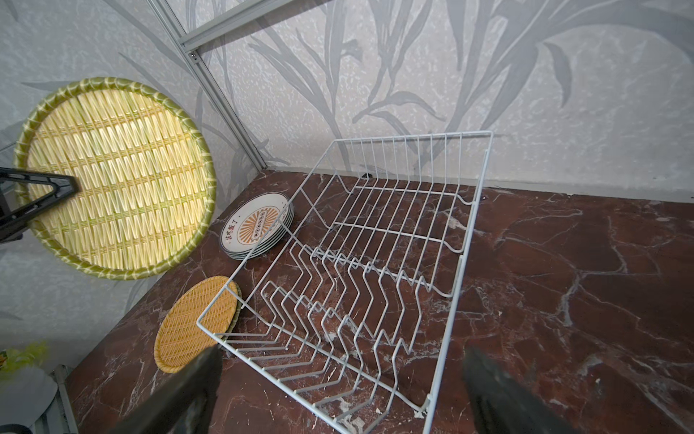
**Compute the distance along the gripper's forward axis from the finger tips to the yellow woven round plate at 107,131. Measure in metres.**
0.178 metres

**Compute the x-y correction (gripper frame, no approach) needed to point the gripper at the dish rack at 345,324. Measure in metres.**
right: 0.008 metres / down: 0.240 metres

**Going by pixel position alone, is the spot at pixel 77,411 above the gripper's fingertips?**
no

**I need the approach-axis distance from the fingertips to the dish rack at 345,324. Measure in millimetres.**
227 millimetres

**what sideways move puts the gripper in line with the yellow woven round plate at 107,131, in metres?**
left: 0.224 metres

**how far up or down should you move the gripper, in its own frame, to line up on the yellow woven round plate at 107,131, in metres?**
up: 0.054 metres

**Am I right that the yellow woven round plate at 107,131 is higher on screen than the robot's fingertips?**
yes

